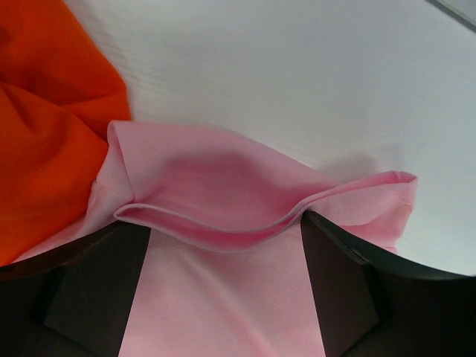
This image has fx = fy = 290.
- Say whether the pink cloth at x=220, y=294 is less than 3 cm from the pincer tips.
- Nope
